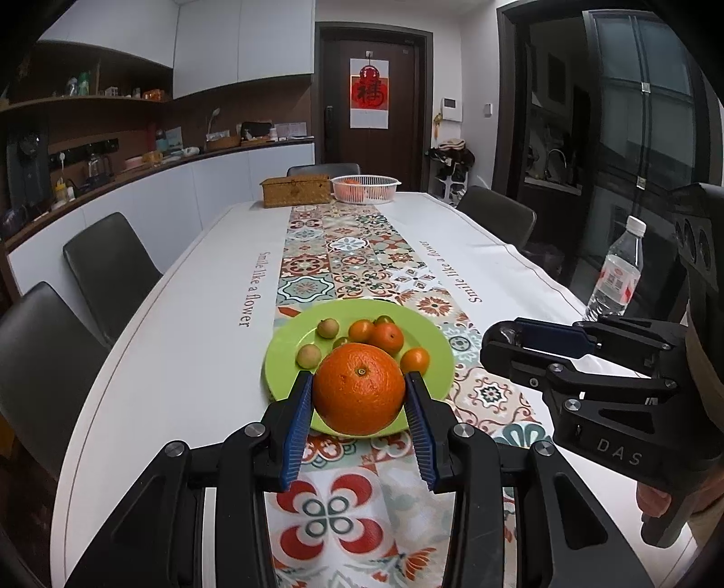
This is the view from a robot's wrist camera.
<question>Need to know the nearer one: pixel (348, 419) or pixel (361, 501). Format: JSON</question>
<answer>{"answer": "pixel (348, 419)"}</answer>
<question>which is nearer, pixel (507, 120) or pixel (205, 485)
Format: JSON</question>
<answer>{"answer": "pixel (205, 485)"}</answer>
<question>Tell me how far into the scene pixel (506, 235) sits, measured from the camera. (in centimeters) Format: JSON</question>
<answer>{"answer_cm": 70.0}</answer>
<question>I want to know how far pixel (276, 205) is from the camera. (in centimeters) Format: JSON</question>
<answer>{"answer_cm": 95.1}</answer>
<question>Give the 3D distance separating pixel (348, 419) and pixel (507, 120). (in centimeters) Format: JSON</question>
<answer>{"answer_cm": 210.8}</answer>
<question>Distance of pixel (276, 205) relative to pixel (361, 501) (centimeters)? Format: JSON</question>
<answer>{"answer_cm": 98.0}</answer>
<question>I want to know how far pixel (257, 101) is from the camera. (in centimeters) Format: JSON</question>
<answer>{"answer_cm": 156.9}</answer>
